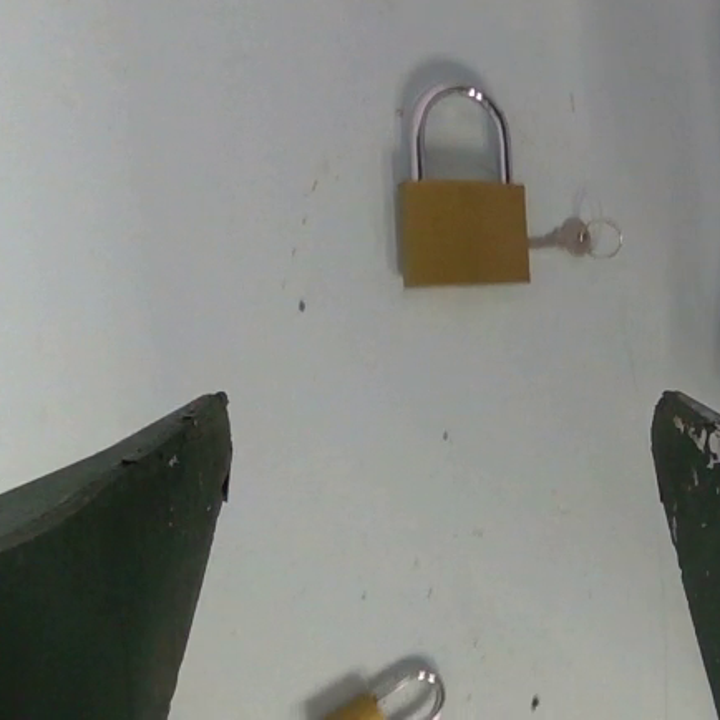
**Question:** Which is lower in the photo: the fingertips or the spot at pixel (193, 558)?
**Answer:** the spot at pixel (193, 558)

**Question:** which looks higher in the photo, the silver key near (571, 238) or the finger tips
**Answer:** the silver key near (571, 238)

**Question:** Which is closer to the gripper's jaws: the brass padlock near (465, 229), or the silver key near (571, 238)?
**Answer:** brass padlock

